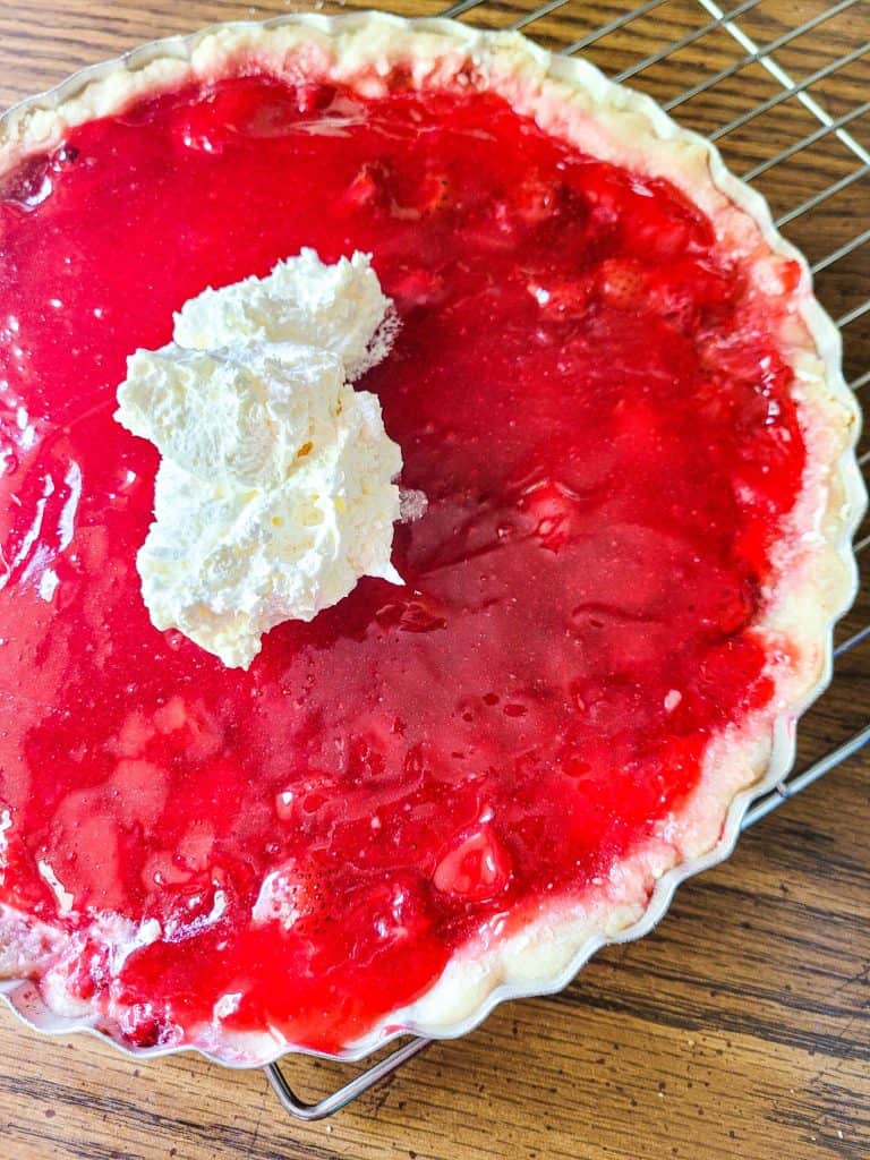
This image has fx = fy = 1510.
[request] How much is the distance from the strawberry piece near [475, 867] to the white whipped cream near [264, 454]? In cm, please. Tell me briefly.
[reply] The strawberry piece near [475, 867] and the white whipped cream near [264, 454] are 12.2 centimeters apart.
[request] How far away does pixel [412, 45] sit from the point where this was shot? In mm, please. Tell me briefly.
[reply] The depth of pixel [412, 45] is 434 millimeters.
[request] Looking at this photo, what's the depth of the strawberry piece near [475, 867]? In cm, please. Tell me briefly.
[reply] The strawberry piece near [475, 867] appears at a camera distance of 40.0 centimeters.
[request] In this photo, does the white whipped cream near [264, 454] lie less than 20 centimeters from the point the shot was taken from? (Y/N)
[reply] N
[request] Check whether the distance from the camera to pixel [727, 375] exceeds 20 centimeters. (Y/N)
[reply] Y
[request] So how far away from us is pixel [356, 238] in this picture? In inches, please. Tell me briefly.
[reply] Pixel [356, 238] sits 16.7 inches from the camera.
